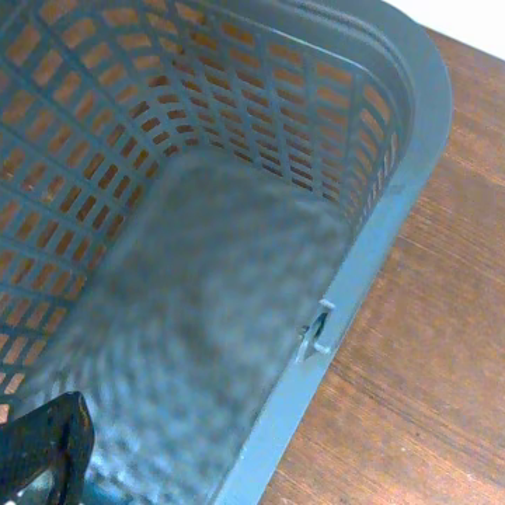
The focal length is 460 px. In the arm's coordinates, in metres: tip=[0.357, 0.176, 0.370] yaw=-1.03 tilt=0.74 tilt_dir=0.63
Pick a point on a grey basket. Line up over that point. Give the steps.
Grey basket: at (237, 121)
Going straight down, the gripper lands at: (347, 390)
Gap right in the picture ≈ -0.097 m
Gap up in the picture ≈ 0.237 m
Picture right, in the arm's axes = (cos(yaw), sin(yaw)) = (cos(-1.03), sin(-1.03)) = (0.515, -0.857)
Picture up, in the arm's axes = (-sin(yaw), cos(yaw)) = (0.857, 0.515)
Move = gap right * picture right + gap up * picture up = -0.097 * (0.515, -0.857) + 0.237 * (0.857, 0.515) = (0.153, 0.205) m
Target = tip + move = (0.357, 0.176) + (0.153, 0.205) = (0.510, 0.381) m
Length of the move = sqrt(0.153^2 + 0.205^2) = 0.256 m
Lined up already (within 0.02 m)? 0.256 >= 0.02, so no
